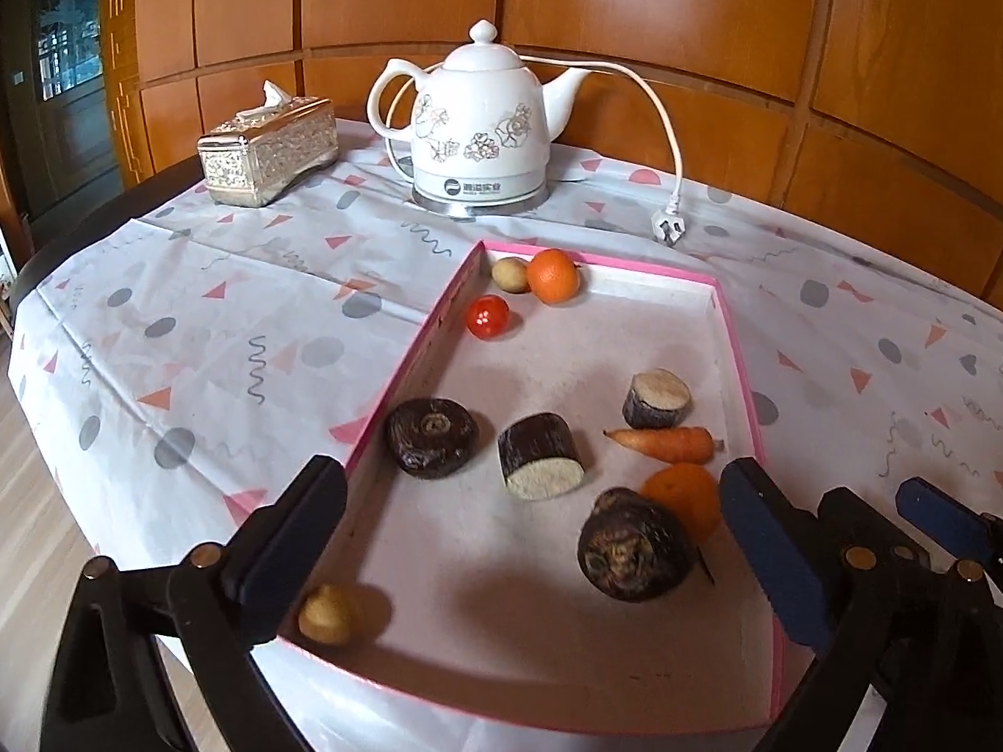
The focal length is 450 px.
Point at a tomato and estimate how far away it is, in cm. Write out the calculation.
Location: (489, 315)
Edges: (471, 333), (504, 300)
Size in pixels = √((504 - 471)² + (333 - 300)²) = 47 px
True size ≈ 2.8 cm
Distance from the camera = focal length × true size / size in pixels = 450 × 2.8 / 47 = 26.8 cm
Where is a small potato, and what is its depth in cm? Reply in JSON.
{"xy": [508, 273], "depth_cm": 32.4}
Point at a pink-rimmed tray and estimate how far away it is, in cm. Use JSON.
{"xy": [484, 614], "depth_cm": 15.6}
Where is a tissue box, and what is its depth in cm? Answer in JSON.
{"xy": [256, 153], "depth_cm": 42.1}
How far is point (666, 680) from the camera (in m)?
0.133
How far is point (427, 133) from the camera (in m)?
0.402
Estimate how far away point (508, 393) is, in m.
0.255
